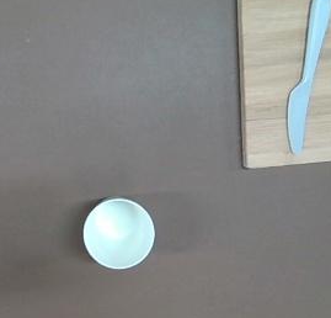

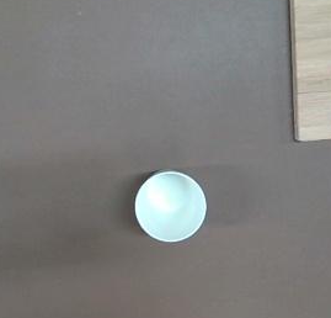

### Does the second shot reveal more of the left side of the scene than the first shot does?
Yes.

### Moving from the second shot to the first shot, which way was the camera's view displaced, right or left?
Right.

